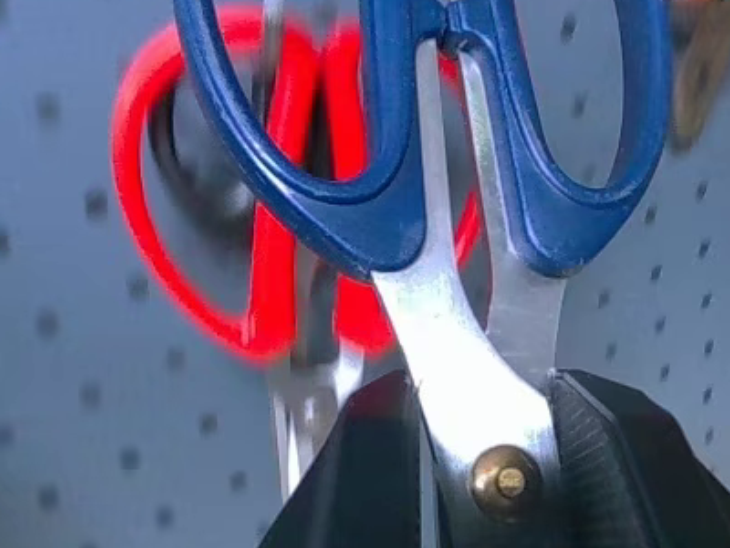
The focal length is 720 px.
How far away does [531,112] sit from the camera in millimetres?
101

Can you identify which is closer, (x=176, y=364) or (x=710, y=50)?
(x=176, y=364)

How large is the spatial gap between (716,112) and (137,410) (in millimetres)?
207

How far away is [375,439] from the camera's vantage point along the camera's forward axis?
78mm

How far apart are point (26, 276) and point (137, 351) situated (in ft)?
0.109

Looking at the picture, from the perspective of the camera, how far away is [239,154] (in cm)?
8.8

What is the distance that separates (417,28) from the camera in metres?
0.102

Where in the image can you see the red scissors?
[238,187]

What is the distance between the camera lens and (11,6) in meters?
0.162

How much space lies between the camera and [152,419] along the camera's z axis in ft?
0.673

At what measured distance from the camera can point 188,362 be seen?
0.203 m

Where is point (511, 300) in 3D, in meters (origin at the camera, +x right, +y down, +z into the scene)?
(0.020, 0.004, 0.098)

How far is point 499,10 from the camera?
0.102 m

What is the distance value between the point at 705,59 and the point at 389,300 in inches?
7.39

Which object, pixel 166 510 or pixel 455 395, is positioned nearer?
pixel 455 395

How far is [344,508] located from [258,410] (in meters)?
0.152

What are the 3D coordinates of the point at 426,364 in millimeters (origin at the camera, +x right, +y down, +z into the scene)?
(8, 12, 91)
